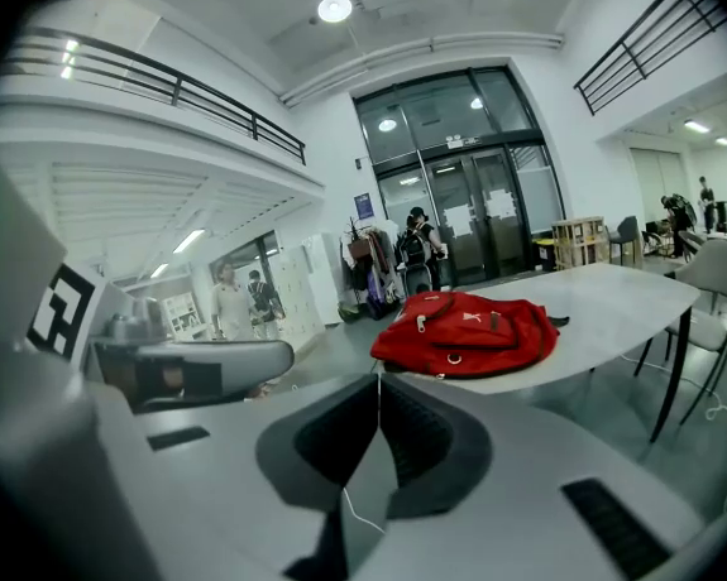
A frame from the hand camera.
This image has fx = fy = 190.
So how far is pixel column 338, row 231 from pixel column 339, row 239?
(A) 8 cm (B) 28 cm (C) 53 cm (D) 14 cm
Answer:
D
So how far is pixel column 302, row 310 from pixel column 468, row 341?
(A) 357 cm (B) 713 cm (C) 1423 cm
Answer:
A
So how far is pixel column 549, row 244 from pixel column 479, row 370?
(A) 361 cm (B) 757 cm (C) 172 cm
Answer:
A
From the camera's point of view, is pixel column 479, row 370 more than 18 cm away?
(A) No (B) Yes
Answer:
B
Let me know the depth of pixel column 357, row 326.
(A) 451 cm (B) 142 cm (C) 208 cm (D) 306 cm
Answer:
D
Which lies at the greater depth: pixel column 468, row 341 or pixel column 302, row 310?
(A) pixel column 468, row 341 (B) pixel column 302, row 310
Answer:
B
